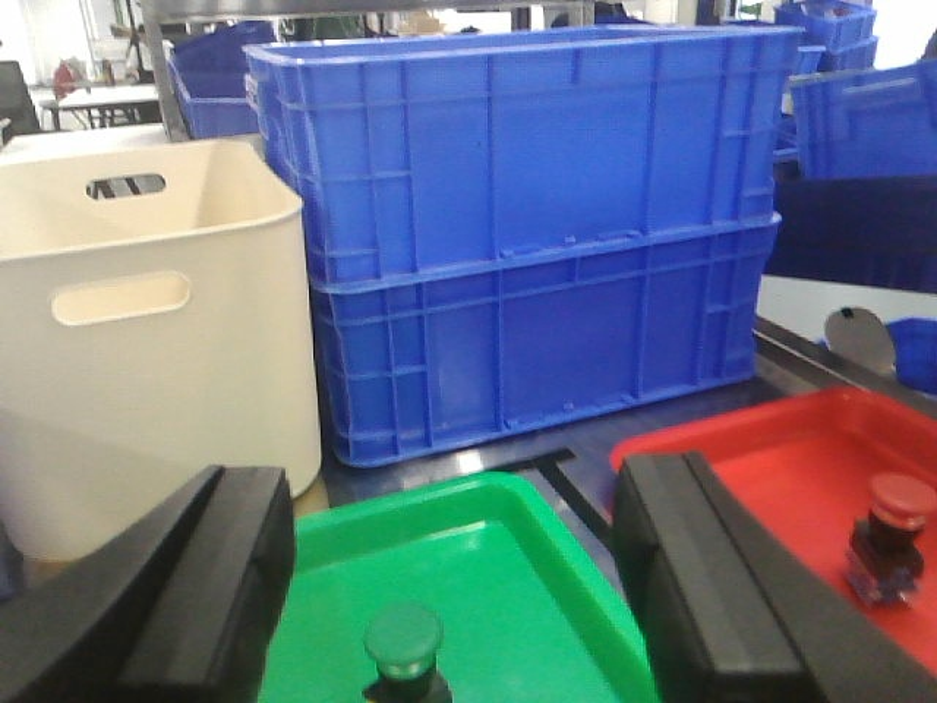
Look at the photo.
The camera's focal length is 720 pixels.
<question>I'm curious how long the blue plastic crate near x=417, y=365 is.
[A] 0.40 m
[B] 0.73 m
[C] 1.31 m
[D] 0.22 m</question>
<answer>[A] 0.40 m</answer>
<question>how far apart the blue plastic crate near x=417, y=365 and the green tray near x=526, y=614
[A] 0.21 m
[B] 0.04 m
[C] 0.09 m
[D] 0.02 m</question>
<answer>[A] 0.21 m</answer>
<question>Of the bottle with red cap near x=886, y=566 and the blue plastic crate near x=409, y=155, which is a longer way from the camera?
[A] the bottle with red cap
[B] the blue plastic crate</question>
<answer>[B] the blue plastic crate</answer>
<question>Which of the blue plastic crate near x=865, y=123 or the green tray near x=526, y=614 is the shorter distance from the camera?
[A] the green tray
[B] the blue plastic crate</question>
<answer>[A] the green tray</answer>
